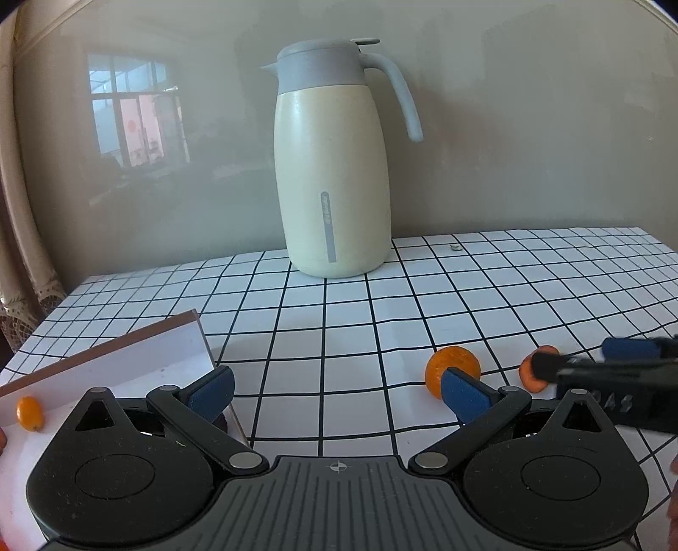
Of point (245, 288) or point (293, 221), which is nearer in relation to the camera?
point (293, 221)

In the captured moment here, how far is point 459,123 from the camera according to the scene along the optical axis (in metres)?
0.377

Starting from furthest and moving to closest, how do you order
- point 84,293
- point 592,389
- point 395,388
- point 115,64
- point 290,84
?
point 84,293 > point 115,64 > point 290,84 > point 395,388 > point 592,389

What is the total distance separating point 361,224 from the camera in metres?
0.332

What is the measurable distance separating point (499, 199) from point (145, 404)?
502 millimetres

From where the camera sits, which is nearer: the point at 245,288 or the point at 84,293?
the point at 245,288

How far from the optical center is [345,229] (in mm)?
327

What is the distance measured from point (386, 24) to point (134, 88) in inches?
14.89

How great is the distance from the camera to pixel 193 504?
0.145ft

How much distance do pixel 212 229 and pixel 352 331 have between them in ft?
0.972

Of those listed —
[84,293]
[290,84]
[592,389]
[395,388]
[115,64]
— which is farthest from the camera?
[84,293]

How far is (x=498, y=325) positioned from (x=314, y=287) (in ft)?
0.654

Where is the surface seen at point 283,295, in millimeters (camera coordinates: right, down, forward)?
(-60, 2, 345)

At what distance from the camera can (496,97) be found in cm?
35.3

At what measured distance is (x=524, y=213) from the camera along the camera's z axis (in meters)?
0.441

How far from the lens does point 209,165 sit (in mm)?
404

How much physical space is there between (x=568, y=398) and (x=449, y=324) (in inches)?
7.88

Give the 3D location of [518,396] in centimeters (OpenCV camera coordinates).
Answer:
(5.7, 3.3, 8.5)

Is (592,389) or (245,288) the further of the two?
(245,288)

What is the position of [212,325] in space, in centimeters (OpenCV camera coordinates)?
(-13.0, 3.4, 30.8)

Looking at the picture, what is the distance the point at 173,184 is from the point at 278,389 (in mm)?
363

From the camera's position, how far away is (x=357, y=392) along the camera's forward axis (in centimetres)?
22.1

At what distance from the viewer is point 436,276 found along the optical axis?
0.346m
